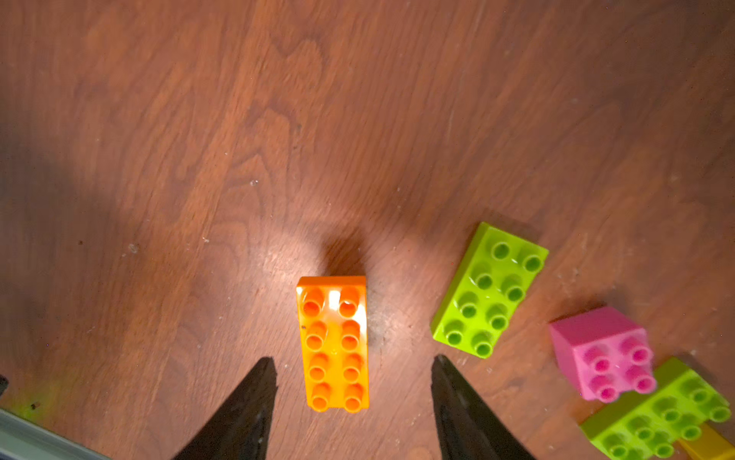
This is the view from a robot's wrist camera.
Could you tell me the width of the green brick near (489, 291) (centimetres)? The real width of the green brick near (489, 291) is roughly 3.4 centimeters.
What depth would a depth sensor at the camera report for the green brick near (489, 291) (centimetres)? The green brick near (489, 291) lies at roughly 13.0 centimeters from the camera.
distance from the orange brick near (334, 342) to the green brick near (489, 291) (centimetres)? Straight-line distance, the orange brick near (334, 342) to the green brick near (489, 291): 8.1 centimeters.
